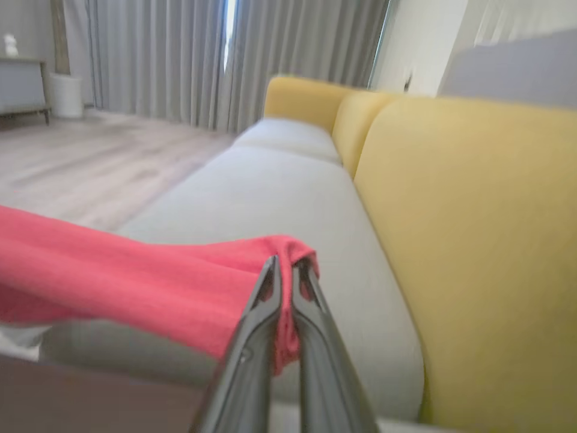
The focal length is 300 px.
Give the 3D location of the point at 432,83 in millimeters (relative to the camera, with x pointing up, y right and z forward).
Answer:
(638, 693, 1484)

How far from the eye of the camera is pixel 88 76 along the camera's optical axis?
10.508 feet

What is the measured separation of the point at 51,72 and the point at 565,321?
3582 mm

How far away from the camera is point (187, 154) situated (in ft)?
7.471

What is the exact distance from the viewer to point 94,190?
144.0 cm

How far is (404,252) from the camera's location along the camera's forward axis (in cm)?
62.3

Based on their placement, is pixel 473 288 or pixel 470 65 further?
pixel 470 65

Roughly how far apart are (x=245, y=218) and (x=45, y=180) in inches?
55.21

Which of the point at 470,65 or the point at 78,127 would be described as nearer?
the point at 470,65

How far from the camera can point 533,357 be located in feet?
1.049

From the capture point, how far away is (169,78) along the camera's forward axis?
126.83 inches

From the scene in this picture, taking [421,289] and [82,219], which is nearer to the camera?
[421,289]

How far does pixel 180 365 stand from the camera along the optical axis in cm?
33.9

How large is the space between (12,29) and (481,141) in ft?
10.907

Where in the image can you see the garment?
(79, 270)

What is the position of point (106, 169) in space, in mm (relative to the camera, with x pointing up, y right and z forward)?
(274, -1061, 1725)

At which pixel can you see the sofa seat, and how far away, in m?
[271, 198], 0.739 m

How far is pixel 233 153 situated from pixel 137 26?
2.871 meters

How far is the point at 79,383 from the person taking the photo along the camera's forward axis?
0.789ft
